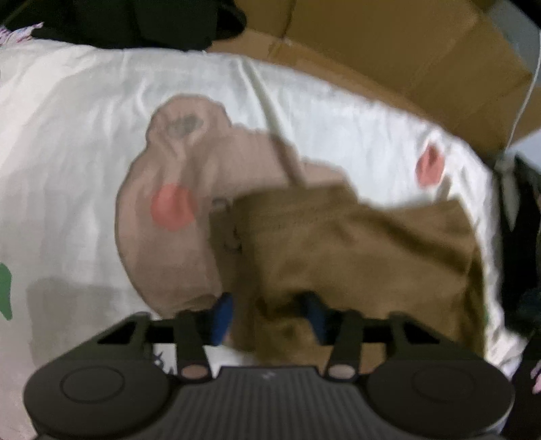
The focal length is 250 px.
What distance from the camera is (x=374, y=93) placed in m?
0.308

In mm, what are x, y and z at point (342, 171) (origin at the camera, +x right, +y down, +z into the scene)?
(70, -65, 228)

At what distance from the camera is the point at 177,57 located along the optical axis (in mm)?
209

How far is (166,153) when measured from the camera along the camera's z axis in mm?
187

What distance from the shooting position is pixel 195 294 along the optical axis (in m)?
0.173

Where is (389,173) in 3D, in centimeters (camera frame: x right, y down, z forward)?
(13.1, -7.1, 24.8)

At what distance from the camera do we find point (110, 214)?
0.164 meters

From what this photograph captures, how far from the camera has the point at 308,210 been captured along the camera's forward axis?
157mm

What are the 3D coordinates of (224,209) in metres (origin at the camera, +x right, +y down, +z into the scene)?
(-0.035, -0.023, 0.192)

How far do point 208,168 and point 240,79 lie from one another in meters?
0.112

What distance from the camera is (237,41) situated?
272mm

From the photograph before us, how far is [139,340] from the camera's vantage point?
7.0 cm

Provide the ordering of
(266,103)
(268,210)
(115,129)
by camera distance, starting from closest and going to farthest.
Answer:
(268,210) → (115,129) → (266,103)

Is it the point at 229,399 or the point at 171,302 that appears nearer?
the point at 229,399

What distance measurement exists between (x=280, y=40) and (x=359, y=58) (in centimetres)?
12.3

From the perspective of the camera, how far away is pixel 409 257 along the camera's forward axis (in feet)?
0.623

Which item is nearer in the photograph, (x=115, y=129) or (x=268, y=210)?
(x=268, y=210)

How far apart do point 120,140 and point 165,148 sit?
4.4 cm

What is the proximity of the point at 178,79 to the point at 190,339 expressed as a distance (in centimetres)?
24.0

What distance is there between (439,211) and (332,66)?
0.256 meters

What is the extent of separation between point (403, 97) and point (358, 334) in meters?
0.409

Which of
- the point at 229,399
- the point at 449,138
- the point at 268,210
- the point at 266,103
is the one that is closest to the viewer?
the point at 229,399

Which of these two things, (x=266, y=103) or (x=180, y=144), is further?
(x=266, y=103)
